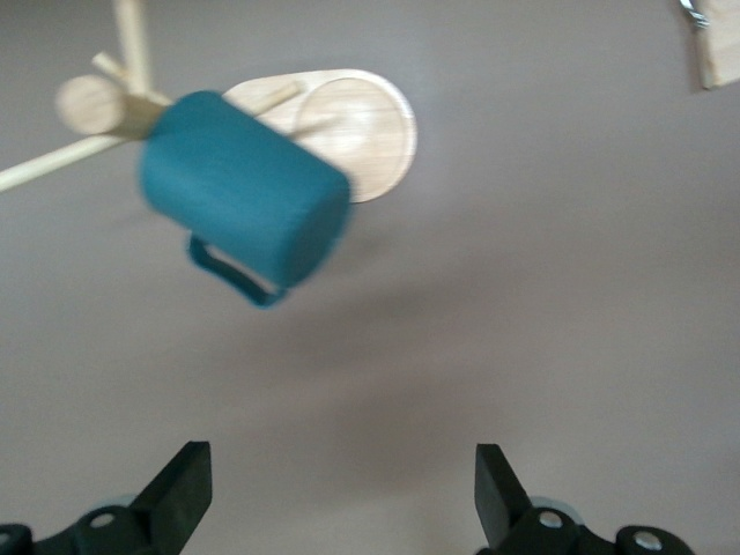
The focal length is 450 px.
Measured from the camera, the point at <200, 254> is 29.5 centimetres away.
The vector from the point at <200, 254> to the point at <91, 197> has a length of 26.9 centimetres.
The point at <537, 172> is at a depth of 50.0 centimetres.
Relative to the camera, the point at <36, 208> sits at a depth of 47.4 centimetres.
Measured point to point, the point at <317, 17> and the point at <537, 172> are 28.4 centimetres apart.
Along the camera's viewing axis, the point at <317, 17> is 44.8 centimetres out.
